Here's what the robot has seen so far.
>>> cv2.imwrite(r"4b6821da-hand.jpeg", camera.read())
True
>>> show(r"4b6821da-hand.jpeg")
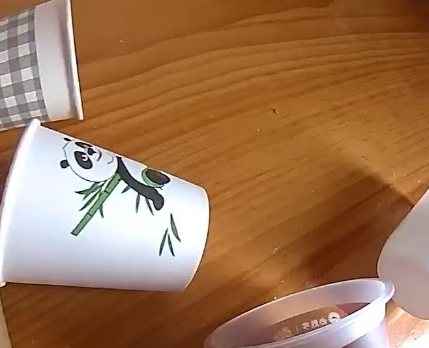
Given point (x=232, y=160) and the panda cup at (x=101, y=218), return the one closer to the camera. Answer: The panda cup at (x=101, y=218)
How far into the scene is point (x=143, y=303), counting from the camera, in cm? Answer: 19.5 cm
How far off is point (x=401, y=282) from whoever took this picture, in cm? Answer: 22.1 cm
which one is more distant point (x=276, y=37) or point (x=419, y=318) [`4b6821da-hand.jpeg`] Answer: Point (x=276, y=37)
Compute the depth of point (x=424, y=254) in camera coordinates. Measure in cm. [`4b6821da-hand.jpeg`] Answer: 20.8 cm
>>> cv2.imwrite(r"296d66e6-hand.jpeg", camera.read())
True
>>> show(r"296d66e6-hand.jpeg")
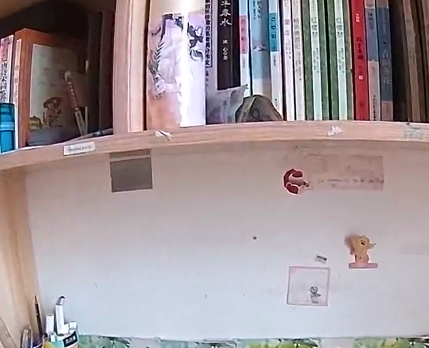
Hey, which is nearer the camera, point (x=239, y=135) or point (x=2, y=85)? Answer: Point (x=239, y=135)
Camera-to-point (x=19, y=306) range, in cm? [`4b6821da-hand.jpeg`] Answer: 17.5 cm
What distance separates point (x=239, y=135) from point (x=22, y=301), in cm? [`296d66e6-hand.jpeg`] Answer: 59.7 cm
